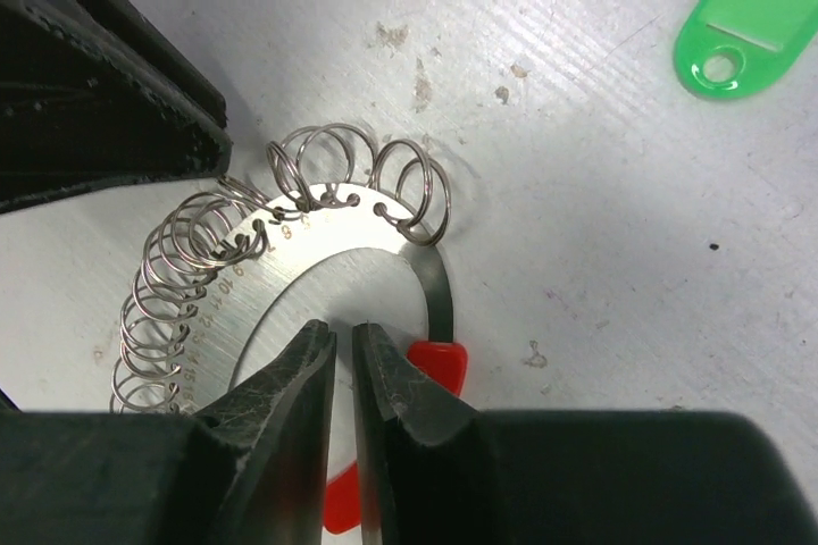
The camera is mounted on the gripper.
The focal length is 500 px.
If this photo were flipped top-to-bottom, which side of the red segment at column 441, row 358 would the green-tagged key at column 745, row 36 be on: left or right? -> right
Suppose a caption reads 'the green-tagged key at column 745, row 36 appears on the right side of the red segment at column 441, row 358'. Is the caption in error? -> no
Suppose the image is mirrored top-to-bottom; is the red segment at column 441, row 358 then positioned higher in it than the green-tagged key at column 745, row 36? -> yes
